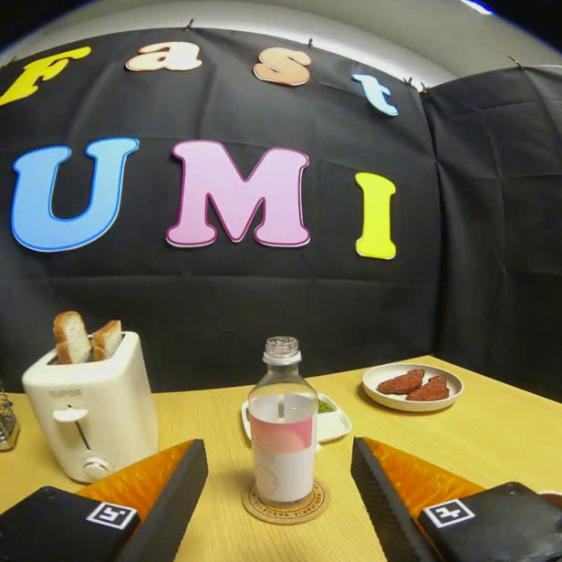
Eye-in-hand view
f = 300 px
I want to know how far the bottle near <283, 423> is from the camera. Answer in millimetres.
208 mm.
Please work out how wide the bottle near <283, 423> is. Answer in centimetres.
5.0 cm.
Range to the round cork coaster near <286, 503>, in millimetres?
235 mm.
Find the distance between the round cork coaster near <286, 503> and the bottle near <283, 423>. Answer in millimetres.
116 mm.
